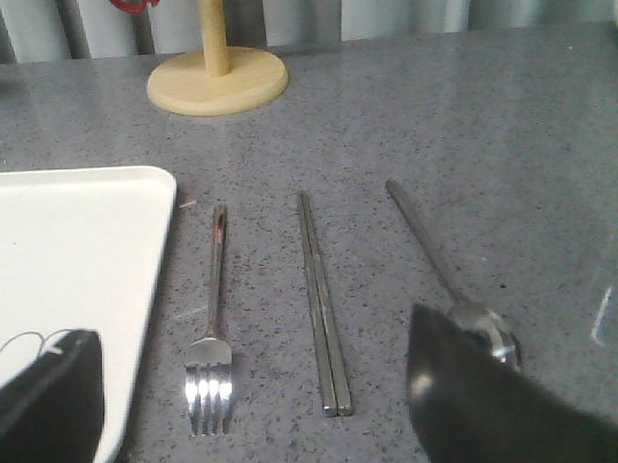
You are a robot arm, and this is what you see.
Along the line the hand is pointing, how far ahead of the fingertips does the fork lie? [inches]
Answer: 5.7
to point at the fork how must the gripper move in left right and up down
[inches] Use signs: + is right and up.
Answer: -0.9, -4.6
